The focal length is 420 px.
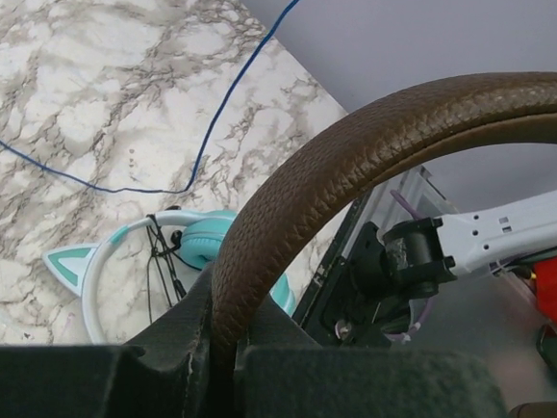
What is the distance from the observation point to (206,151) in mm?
538

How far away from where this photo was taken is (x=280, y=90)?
0.675m

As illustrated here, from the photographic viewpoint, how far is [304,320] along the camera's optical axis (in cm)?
52.0

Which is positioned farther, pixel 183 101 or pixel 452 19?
pixel 452 19

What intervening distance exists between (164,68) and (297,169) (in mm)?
523

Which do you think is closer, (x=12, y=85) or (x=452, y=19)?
(x=12, y=85)

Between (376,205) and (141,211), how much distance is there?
39.4cm

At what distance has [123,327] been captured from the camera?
1.289ft

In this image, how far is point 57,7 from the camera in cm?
49.6

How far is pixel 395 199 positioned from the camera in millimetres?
730

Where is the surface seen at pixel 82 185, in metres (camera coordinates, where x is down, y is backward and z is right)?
(-0.025, -0.426, -0.207)

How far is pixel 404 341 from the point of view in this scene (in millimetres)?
597

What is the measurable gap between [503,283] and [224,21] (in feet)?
2.280

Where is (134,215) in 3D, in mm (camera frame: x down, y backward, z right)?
(7, -446, -158)

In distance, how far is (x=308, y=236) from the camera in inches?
3.19

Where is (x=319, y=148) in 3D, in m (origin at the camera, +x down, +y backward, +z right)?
(-0.012, -0.088, 0.008)

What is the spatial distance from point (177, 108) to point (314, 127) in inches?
9.38

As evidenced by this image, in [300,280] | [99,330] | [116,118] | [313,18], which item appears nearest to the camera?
[99,330]

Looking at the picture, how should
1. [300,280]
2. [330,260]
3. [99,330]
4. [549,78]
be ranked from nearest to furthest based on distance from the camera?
[549,78] → [99,330] → [300,280] → [330,260]

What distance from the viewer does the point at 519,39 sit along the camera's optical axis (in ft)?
2.008

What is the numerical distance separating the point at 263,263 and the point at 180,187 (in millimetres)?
430

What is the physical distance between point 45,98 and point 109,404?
494mm

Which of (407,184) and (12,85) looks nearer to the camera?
(12,85)
